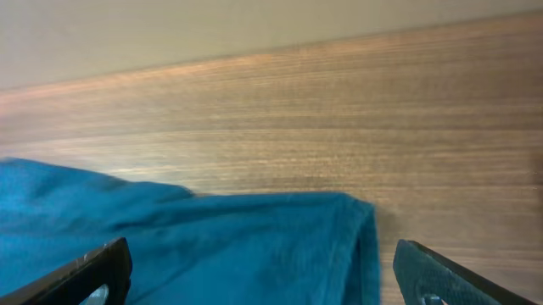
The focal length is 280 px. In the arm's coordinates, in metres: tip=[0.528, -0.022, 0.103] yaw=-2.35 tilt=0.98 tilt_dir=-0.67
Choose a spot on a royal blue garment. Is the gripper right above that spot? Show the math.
Royal blue garment: pixel (276, 249)
Going straight down, the gripper lands at: (295, 282)
Offset right in the image ≈ -0.012 m
Offset up in the image ≈ 0.021 m
Image right, in the arm's axes = (cos(yaw), sin(yaw)) = (cos(-2.35), sin(-2.35)) = (-0.703, -0.711)
Image up, in the arm's axes = (-sin(yaw), cos(yaw)) = (0.711, -0.703)
Move = offset right × image right + offset up × image up = -0.012 × (-0.703, -0.711) + 0.021 × (0.711, -0.703) = (0.023, -0.006) m
Target = tip + move = (0.528, -0.022) + (0.023, -0.006) = (0.551, -0.028) m
Distance to move = √(0.023² + (-0.006)²) = 0.024 m
Lined up (within 0.02 m)? 0.024 ≥ 0.02, so no
